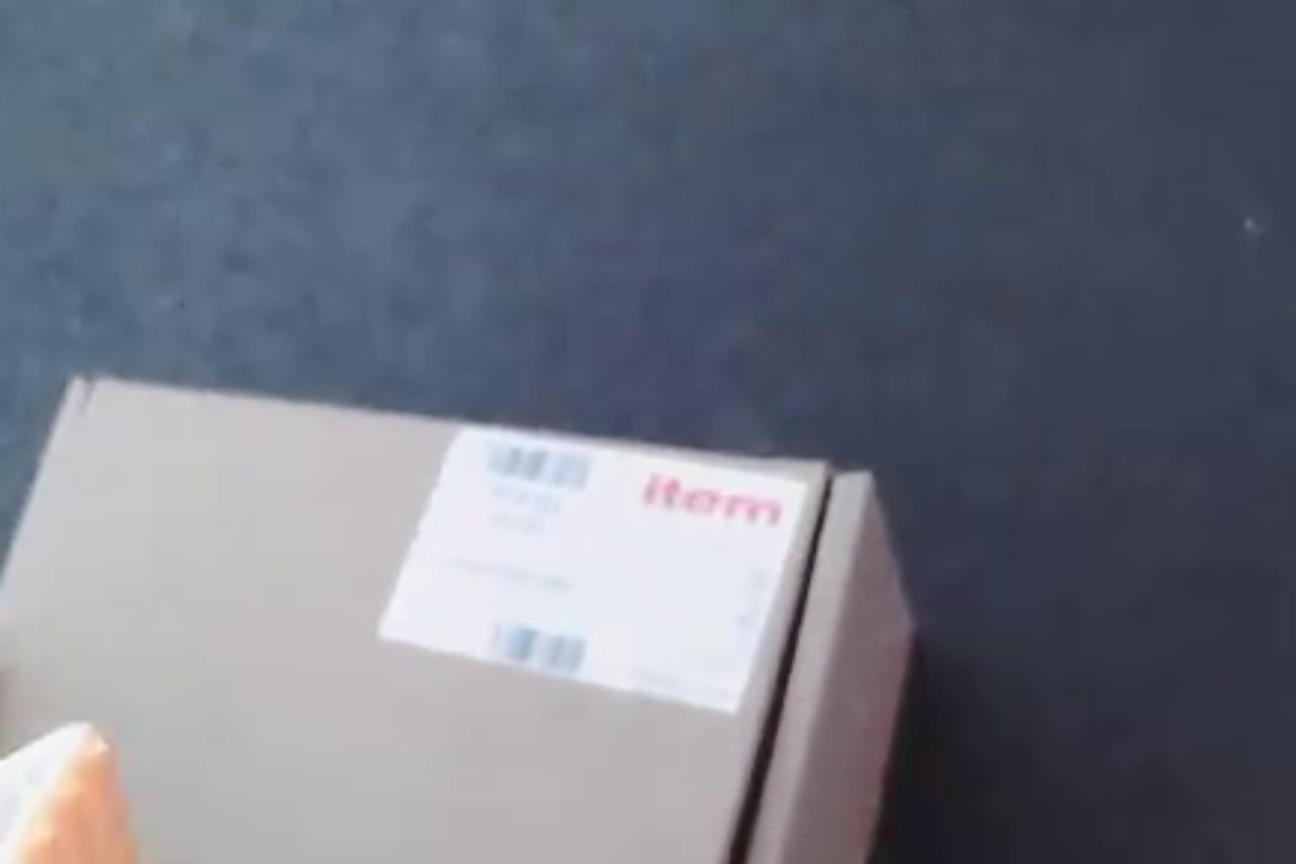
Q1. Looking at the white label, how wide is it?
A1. 4.4 centimetres

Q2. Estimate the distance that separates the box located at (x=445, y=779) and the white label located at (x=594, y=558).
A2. 4.7 centimetres

